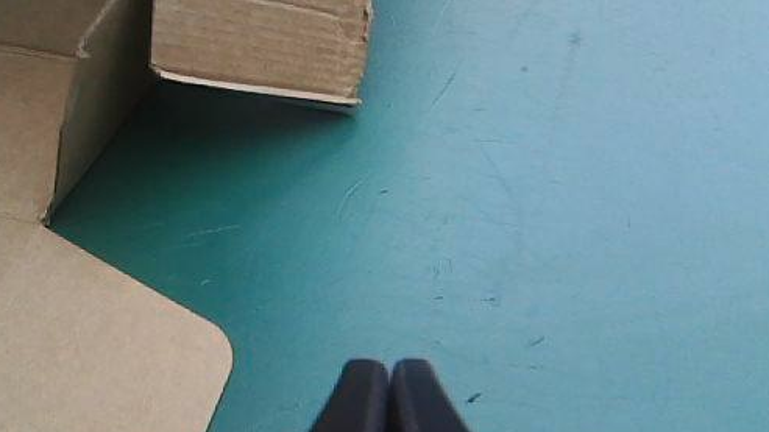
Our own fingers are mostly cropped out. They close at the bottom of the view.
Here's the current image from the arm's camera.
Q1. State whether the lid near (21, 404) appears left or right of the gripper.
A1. left

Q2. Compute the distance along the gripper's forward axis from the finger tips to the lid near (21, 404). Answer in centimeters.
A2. 11.9 centimeters

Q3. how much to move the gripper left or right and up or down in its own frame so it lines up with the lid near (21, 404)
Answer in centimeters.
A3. 12.2 centimeters to the left; 8.0 centimeters down

